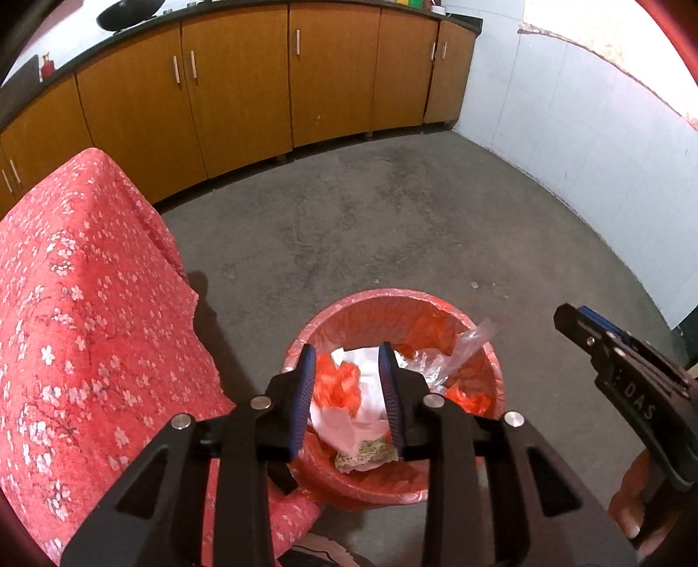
Of the surface at (406, 448) and the surface at (433, 242), the camera is closer to the surface at (406, 448).
Measured from the camera, the surface at (480, 98) is 1.21 metres away.
The surface at (490, 121) sits 1.26 metres from the camera.
The camera sees the surface at (559, 308) at a depth of 0.13 metres.
In this image, the depth of the surface at (295, 240) is roughly 0.81 metres.
Measured point to point, the surface at (480, 98) and the surface at (406, 448) are 1.83 metres apart.
